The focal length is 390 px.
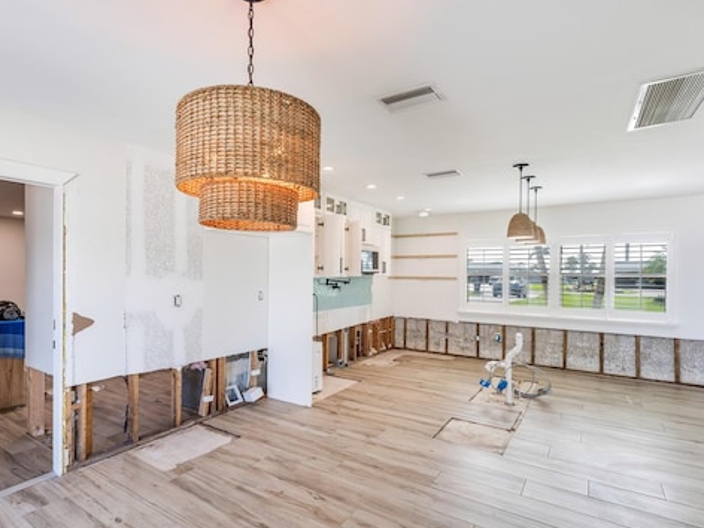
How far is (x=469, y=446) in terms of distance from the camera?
3697 millimetres

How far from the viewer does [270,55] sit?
2046 mm

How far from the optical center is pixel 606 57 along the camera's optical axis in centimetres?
221

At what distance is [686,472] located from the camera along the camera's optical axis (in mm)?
3468

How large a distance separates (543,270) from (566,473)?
177 inches

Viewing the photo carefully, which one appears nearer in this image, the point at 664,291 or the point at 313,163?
the point at 313,163

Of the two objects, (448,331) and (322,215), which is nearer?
(322,215)

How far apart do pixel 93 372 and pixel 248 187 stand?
259 centimetres

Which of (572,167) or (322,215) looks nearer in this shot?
(572,167)

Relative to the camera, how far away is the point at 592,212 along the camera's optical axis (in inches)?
269

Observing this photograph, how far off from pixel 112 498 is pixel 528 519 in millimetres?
2799

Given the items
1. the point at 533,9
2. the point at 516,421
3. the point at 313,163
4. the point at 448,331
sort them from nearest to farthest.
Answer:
1. the point at 313,163
2. the point at 533,9
3. the point at 516,421
4. the point at 448,331

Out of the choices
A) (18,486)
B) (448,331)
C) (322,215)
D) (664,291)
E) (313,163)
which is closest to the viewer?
(313,163)

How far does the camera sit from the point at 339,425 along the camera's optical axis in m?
4.05

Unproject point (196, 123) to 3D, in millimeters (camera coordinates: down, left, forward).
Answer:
(-473, 529, 1264)

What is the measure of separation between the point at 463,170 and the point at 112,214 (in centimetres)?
358

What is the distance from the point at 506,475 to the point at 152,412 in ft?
11.6

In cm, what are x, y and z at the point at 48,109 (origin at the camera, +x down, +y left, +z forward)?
(-110, 216, 256)

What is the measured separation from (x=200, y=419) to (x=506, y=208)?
235 inches

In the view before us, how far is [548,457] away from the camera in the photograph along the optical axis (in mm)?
3583

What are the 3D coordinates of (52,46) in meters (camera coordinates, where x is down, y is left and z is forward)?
(-1.12, 1.54, 1.86)

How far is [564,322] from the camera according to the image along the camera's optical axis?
698 centimetres

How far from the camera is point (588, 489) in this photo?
10.1 feet
